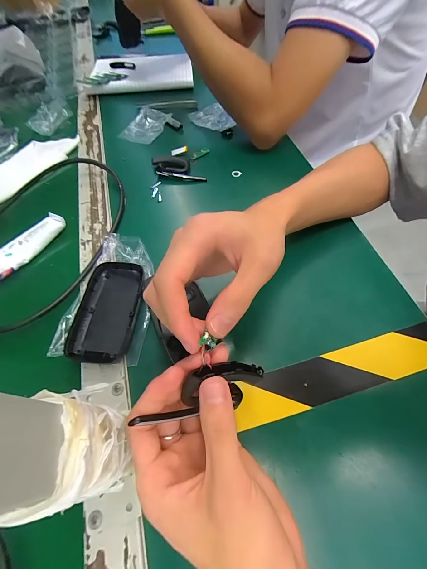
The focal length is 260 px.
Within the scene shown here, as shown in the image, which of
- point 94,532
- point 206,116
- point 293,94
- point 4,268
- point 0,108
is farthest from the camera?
point 0,108

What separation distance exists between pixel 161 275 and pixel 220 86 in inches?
13.89

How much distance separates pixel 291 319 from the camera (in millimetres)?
266

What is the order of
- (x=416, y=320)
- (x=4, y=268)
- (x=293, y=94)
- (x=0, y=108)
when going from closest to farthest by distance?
1. (x=416, y=320)
2. (x=4, y=268)
3. (x=293, y=94)
4. (x=0, y=108)

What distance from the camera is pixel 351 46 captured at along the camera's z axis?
0.321 meters

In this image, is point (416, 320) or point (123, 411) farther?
point (416, 320)

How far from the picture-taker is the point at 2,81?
1.780ft

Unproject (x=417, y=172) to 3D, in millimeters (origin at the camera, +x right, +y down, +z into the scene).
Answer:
(223, -123, 282)

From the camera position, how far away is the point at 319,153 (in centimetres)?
54.0

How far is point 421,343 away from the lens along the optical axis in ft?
0.806

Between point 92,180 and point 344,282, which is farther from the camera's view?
point 92,180

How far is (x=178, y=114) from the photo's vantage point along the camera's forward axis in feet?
1.478

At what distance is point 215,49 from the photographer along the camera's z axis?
0.340m

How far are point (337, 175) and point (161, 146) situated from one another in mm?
275

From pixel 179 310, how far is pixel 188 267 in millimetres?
27

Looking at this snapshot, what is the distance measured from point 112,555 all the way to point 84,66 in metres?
0.836

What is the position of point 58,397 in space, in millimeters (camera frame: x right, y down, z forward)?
(-81, 59, 135)

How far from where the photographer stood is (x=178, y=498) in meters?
0.143

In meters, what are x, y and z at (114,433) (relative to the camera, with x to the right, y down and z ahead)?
(-0.066, 0.099, 0.172)

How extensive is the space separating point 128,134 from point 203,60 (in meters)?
0.162

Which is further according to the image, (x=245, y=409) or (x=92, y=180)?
(x=92, y=180)

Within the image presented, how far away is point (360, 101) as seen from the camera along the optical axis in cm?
44.9

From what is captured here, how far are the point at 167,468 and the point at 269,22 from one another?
2.417ft
